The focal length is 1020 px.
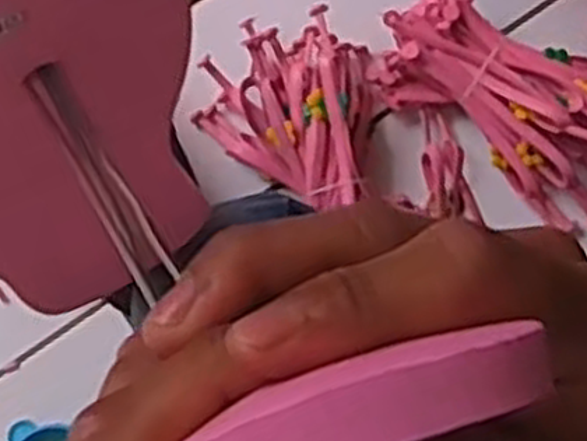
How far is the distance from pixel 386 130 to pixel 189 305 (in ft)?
2.058

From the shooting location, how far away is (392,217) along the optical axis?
0.210 meters

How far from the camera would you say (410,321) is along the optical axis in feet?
0.591

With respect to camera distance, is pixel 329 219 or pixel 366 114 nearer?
pixel 329 219

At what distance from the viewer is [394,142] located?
0.805 m

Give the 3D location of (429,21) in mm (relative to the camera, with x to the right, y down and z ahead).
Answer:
(105, -153, 779)

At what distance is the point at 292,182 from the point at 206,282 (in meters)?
0.581

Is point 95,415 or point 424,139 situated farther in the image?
point 424,139

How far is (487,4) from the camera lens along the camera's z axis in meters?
0.827

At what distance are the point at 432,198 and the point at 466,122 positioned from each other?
0.212ft

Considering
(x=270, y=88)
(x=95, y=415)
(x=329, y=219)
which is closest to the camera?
(x=95, y=415)

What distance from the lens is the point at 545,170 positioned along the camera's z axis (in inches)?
30.45

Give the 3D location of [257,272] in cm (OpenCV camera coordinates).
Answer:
(-0.7, 1.0, 19.7)

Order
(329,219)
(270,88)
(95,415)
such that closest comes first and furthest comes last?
(95,415)
(329,219)
(270,88)

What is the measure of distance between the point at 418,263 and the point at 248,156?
618 mm

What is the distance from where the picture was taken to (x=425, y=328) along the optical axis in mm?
180

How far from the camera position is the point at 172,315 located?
19.6cm

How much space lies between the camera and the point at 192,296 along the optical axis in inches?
7.75

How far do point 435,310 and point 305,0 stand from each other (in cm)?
67.0

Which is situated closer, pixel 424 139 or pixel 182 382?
pixel 182 382

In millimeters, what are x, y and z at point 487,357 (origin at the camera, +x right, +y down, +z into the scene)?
(31, 22, 163)

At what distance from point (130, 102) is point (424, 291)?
0.094 m

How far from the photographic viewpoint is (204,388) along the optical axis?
18.4 centimetres
